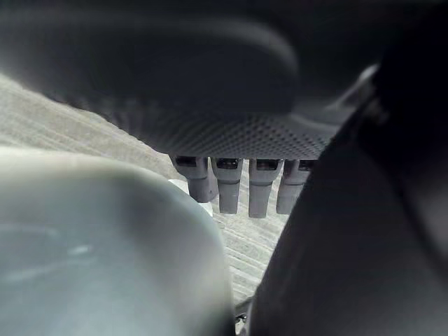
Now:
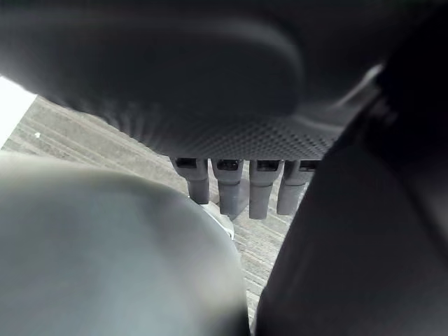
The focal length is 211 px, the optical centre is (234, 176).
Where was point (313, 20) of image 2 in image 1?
on the gripper
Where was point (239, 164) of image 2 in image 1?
on the gripper
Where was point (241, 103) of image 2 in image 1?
on the gripper
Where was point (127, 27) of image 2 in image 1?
on the gripper
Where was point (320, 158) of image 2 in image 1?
on the gripper
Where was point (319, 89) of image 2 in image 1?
on the gripper
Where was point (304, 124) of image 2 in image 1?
on the gripper
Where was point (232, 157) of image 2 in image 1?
on the gripper
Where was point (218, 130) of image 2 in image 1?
on the gripper
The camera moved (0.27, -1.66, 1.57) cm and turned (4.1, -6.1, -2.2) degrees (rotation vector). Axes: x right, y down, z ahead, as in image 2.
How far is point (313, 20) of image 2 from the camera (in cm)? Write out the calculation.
Same point in image 1: it moves with the camera, so can't triangulate
Depth ≈ 4.2 cm
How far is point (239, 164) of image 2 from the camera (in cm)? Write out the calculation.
Same point in image 1: it moves with the camera, so can't triangulate
Depth ≈ 10.9 cm
